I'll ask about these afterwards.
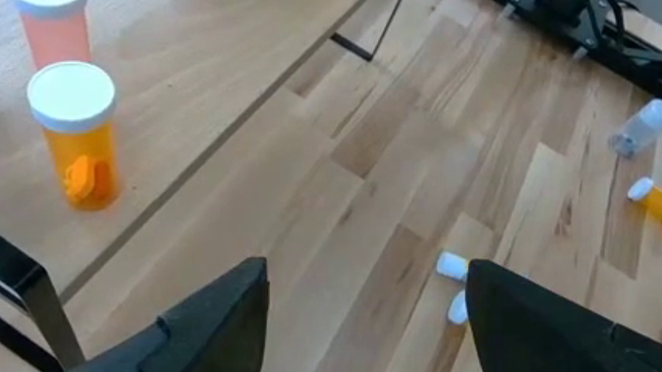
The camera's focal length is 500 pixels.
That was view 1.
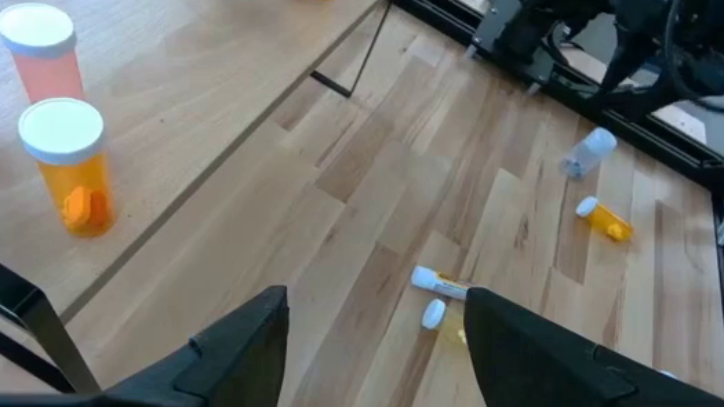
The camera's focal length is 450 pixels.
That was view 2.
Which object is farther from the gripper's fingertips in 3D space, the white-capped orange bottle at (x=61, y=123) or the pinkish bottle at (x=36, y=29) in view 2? pinkish bottle
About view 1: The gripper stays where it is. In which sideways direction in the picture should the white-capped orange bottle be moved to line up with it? right
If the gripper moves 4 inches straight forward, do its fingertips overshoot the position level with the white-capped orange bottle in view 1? Yes.
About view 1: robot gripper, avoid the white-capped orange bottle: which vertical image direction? down
